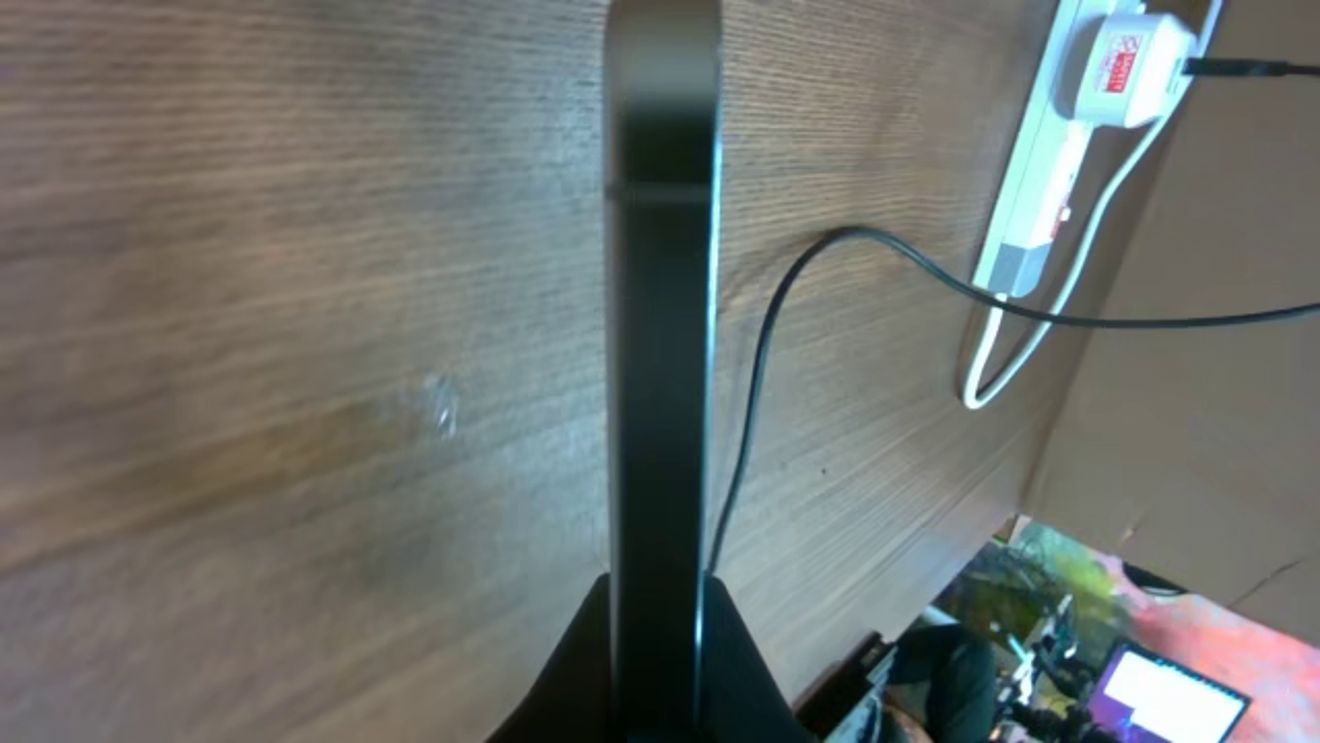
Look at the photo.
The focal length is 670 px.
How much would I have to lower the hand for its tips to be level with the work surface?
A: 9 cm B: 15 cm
A: 9 cm
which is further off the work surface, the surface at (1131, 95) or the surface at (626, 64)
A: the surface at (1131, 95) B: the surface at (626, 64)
B: the surface at (626, 64)
